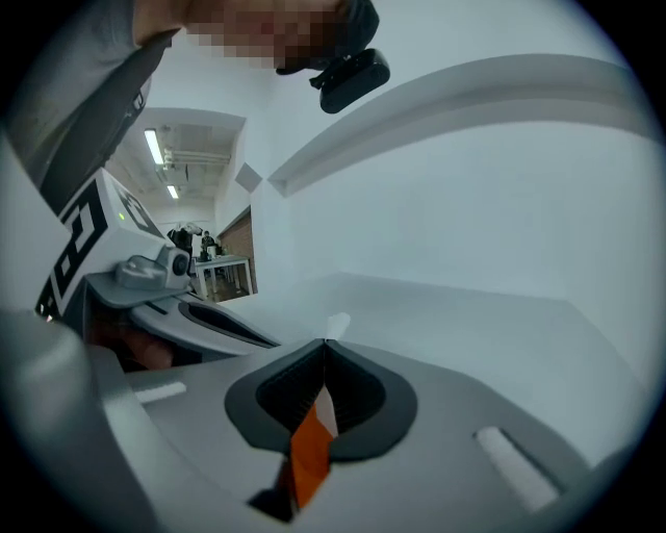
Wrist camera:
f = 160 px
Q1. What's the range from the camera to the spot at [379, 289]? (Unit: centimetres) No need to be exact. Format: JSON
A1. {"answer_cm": 55}

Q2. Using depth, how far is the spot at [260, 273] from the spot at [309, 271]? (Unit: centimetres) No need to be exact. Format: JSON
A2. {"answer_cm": 56}

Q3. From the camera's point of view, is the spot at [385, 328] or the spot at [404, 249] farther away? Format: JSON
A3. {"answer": "spot at [404, 249]"}

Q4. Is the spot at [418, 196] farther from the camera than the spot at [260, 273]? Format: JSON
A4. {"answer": false}

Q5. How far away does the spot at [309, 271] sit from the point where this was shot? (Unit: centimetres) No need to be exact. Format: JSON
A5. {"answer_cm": 113}

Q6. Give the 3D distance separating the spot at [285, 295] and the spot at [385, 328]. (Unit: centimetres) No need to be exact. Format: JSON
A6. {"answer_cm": 38}

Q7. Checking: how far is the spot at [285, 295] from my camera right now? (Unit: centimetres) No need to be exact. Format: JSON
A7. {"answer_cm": 57}

